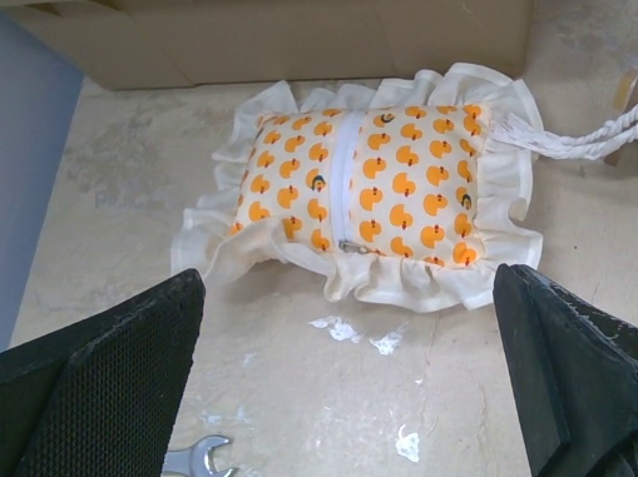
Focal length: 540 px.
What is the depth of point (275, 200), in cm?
38.6
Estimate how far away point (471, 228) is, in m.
0.363
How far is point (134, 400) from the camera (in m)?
0.104
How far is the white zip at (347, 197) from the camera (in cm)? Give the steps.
True size: about 10.3 cm
Endpoints: (346, 113), (349, 251)
Size in pixels = sqrt((349 - 346)^2 + (251 - 113)^2) = 138 px
Depth = focal length * true size / size in pixels = 540 * 10.3 / 138 = 40.3 cm
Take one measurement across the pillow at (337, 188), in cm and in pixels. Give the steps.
True size: about 24.8 cm
Endpoints: (219, 190), (531, 186)
Size in pixels = sqrt((531 - 219)^2 + (190 - 186)^2) = 312 px
